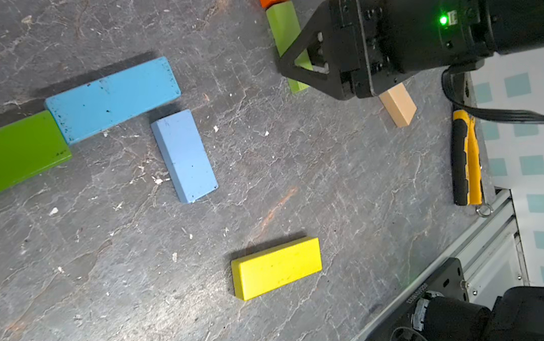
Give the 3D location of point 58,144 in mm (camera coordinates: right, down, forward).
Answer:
(-128, -15, 186)

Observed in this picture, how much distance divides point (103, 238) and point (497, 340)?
1.197 feet

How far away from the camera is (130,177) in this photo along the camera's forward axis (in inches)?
8.93

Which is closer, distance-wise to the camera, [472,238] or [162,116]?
[162,116]

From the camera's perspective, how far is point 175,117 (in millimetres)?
237

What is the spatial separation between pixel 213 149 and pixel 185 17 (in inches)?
3.92

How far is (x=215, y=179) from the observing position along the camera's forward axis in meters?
0.253

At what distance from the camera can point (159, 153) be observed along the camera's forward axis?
241mm

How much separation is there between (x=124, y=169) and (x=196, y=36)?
0.384ft

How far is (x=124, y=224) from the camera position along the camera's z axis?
0.221 m

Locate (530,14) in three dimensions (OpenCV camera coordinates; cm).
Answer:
(13.2, -7.6, 20.1)

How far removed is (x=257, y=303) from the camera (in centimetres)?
28.8

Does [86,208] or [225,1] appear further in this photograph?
[225,1]

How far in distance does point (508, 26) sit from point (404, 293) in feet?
0.989

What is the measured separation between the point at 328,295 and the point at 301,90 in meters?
0.188

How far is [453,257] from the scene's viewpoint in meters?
0.499

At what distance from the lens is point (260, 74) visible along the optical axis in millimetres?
309

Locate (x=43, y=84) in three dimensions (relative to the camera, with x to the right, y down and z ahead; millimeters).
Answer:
(-144, -51, 196)

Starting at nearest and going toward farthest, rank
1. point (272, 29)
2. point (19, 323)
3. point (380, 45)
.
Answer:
point (19, 323) → point (380, 45) → point (272, 29)

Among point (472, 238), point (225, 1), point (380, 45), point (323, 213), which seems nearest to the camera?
point (380, 45)

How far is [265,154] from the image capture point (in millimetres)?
305

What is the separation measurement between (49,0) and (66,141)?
89mm
